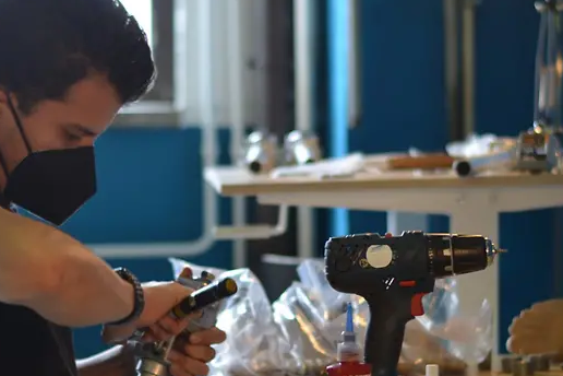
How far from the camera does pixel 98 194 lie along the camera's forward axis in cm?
394

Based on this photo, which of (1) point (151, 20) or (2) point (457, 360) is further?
(1) point (151, 20)

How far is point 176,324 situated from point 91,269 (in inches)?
7.6

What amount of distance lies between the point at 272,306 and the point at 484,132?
1.41 meters

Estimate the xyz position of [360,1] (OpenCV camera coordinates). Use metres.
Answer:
(0.21, -0.49, 3.36)

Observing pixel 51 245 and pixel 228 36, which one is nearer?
pixel 51 245

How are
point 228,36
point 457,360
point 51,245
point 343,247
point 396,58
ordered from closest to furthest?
point 51,245, point 343,247, point 457,360, point 396,58, point 228,36

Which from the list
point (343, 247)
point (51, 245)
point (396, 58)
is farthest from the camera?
point (396, 58)

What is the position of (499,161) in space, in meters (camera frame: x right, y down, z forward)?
(0.39, -0.05, 2.31)

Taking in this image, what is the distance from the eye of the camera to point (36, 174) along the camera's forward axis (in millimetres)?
1695

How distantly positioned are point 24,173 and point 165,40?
244 cm

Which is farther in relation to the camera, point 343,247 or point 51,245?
point 343,247

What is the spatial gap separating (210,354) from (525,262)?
69.3 inches

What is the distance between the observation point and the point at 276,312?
6.83ft

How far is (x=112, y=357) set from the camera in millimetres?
1932

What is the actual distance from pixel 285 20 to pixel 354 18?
0.65 meters

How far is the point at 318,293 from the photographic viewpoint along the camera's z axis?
2.10 meters

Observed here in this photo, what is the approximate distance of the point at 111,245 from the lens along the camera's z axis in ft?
12.9

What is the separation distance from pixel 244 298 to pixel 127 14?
573 mm

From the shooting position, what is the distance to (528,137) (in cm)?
226

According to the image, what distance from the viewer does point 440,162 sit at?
2.41m

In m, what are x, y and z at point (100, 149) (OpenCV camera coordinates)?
(-0.56, -0.12, 3.94)

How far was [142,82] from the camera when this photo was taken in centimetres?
175
